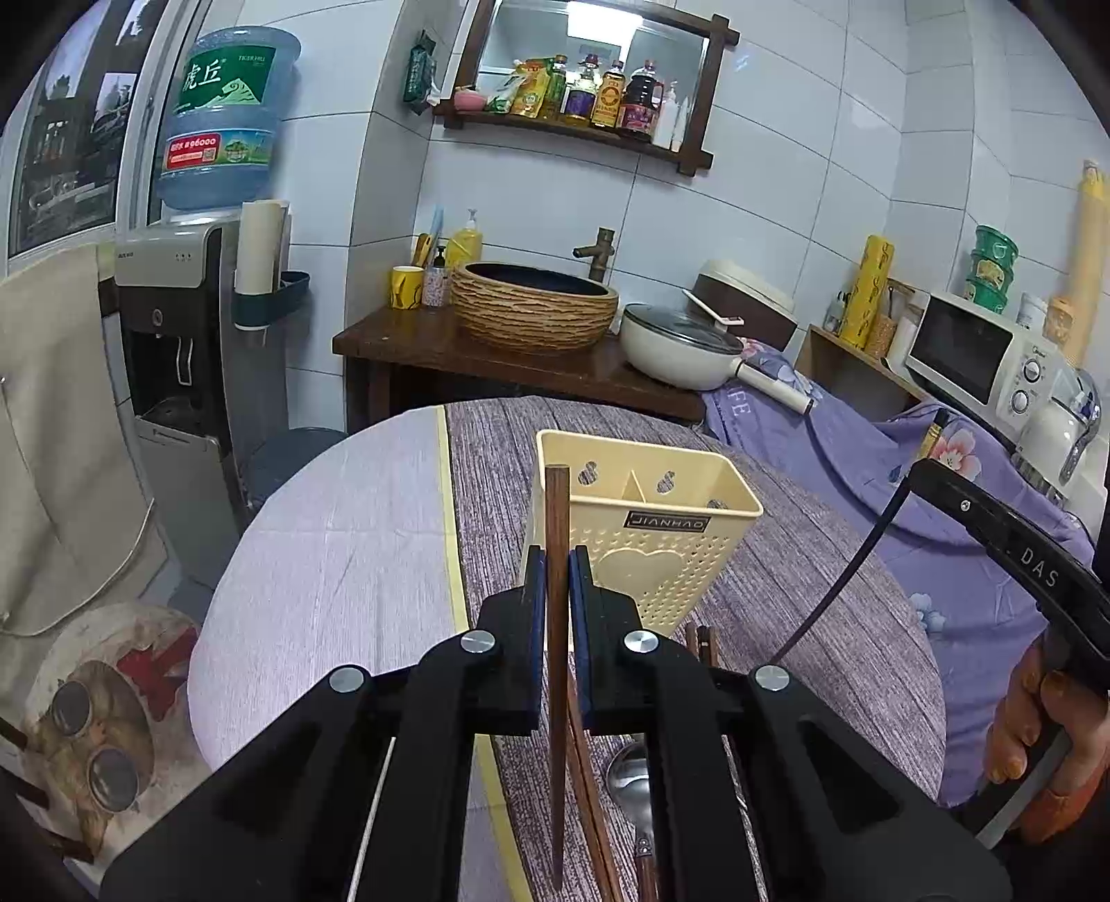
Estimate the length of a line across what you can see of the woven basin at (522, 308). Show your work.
Real span ≈ 34.7 cm
Opposite edges: (451, 297), (609, 323)
Apparent span = sqrt((609 - 451)^2 + (323 - 297)^2) = 160 px
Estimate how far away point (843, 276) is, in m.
1.131
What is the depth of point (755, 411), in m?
0.854
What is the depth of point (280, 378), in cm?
87.0
